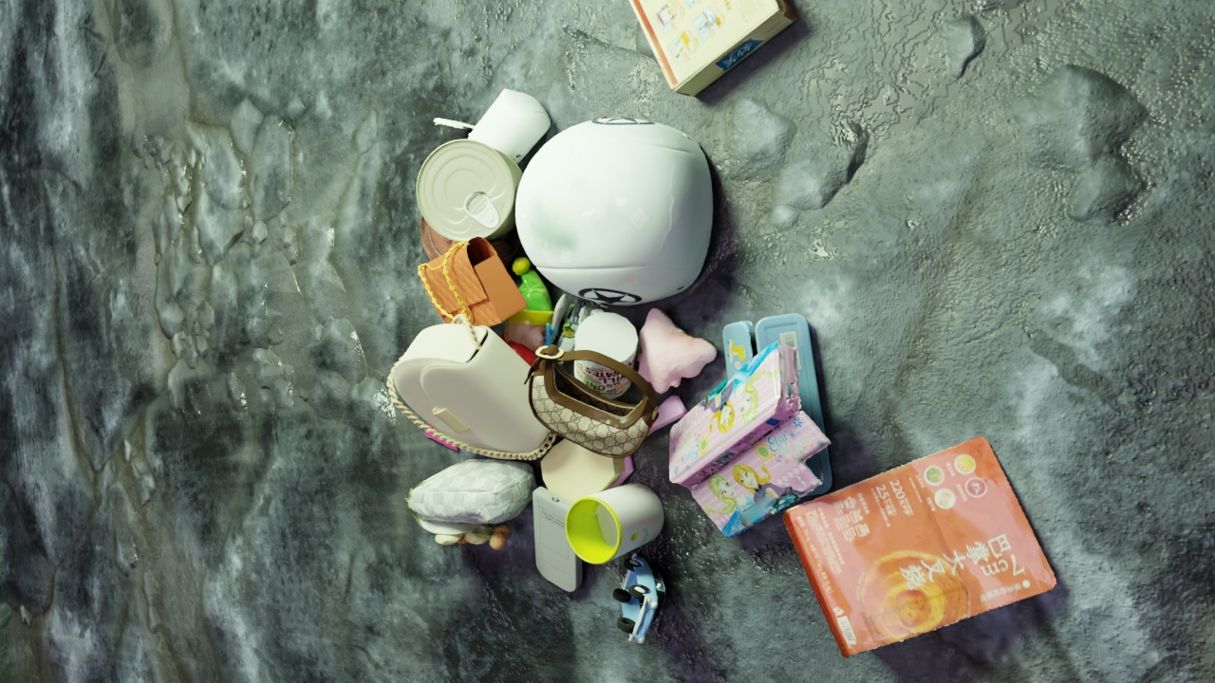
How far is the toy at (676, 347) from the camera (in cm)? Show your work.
Opposite edges: (646, 316), (713, 360)
Physical size ≈ 9.8 cm
Apparent size = √((713 − 646)² + (360 − 316)²) = 80 px
Focal length ≈ 870 px
Distance from the camera = focal length × physical size / apparent size = 870 × 9.8 / 80 = 106.6 cm
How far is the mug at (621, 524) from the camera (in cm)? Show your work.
Opposite edges: (568, 542), (660, 501)
Physical size ≈ 12.7 cm
Apparent size = √((660 − 568)² + (542 − 501)²) = 101 px
Distance from the camera = focal length × physical size / apparent size = 870 × 12.7 / 101 = 109.4 cm
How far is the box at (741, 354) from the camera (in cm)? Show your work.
Opposite edges: (781, 315), (808, 498)
Physical size ≈ 21.2 cm
Apparent size = √((808 − 781)² + (498 − 315)²) = 185 px
Distance from the camera = focal length × physical size / apparent size = 870 × 21.2 / 185 = 99.7 cm
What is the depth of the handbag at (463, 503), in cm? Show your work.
Opposite edges: (405, 500), (531, 500)
Physical size ≈ 17.6 cm
Apparent size = 531 − 405 = 126 px
Distance from the camera = focal length × physical size / apparent size = 870 × 17.6 / 126 = 121.5 cm
